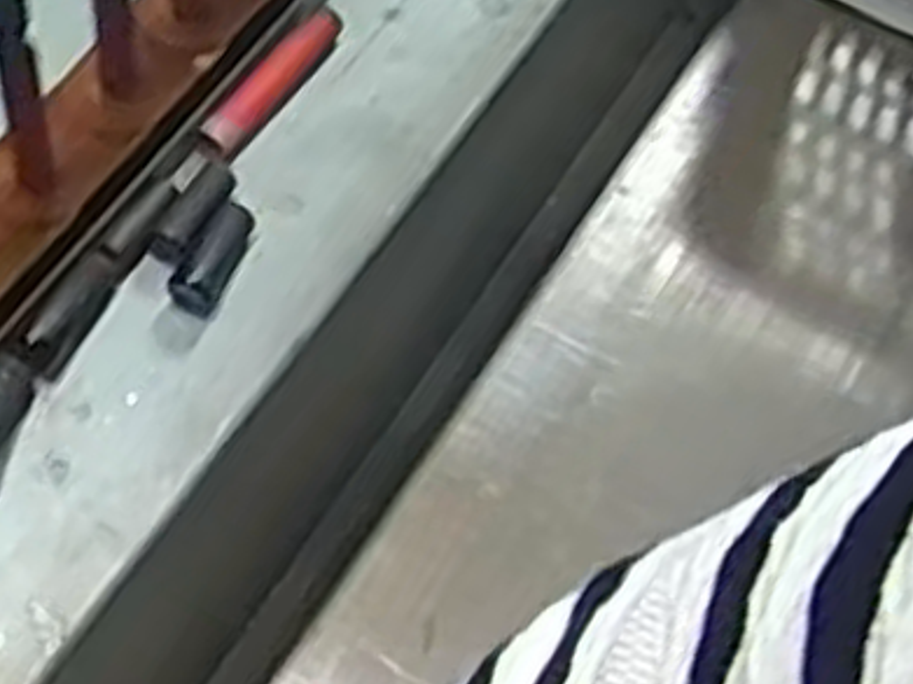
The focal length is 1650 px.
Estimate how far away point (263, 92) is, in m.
0.710
